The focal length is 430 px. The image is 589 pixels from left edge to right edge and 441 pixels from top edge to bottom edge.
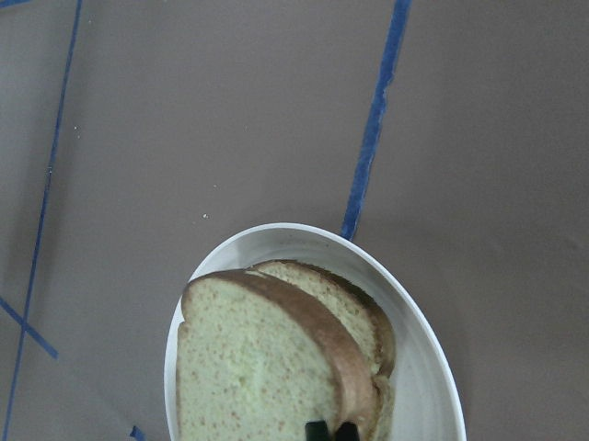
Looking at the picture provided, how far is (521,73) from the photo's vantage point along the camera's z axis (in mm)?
196

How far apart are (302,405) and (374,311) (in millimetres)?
67

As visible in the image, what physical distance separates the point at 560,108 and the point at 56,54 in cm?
53.0

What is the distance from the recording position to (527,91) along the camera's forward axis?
0.637ft

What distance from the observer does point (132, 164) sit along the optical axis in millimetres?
386

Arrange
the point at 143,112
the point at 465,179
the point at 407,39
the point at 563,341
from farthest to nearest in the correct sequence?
the point at 143,112
the point at 407,39
the point at 465,179
the point at 563,341

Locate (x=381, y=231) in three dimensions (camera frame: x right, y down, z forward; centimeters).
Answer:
(4.7, 0.7, 23.3)

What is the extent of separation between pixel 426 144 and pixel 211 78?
185 millimetres

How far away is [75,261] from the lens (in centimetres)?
43.7

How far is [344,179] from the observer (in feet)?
0.82

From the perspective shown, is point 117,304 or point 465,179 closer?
point 465,179

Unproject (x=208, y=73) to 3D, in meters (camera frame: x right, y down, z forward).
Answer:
(-0.068, -0.113, 0.331)

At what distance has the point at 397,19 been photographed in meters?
0.24

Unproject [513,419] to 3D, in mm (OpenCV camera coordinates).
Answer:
(96, 89, 187)

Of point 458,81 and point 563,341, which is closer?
point 563,341

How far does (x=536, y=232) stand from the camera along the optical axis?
0.19 m

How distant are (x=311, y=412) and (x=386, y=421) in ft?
0.22

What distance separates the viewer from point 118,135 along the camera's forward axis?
404 millimetres

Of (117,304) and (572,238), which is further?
(117,304)

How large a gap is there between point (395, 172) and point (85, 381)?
1.185ft

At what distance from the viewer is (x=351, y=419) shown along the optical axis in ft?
0.49

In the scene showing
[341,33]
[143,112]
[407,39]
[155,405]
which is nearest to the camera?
[407,39]

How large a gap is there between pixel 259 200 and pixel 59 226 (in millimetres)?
292
